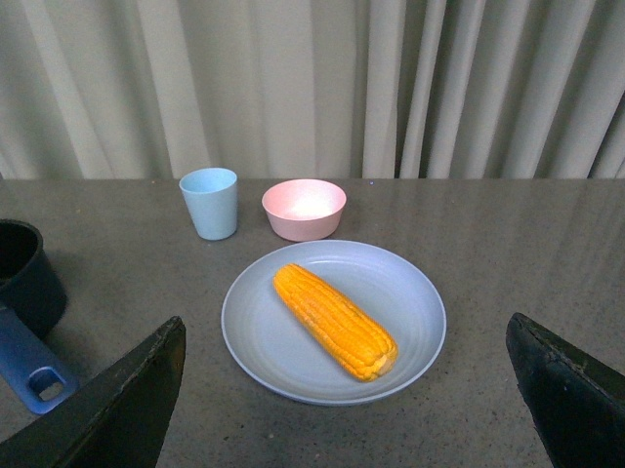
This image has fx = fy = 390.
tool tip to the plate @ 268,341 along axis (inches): 8.1
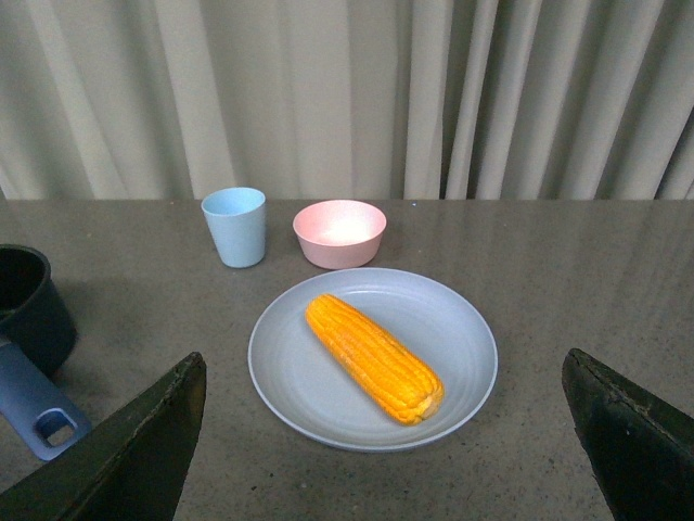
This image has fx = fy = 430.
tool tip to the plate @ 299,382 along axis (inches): 8.0
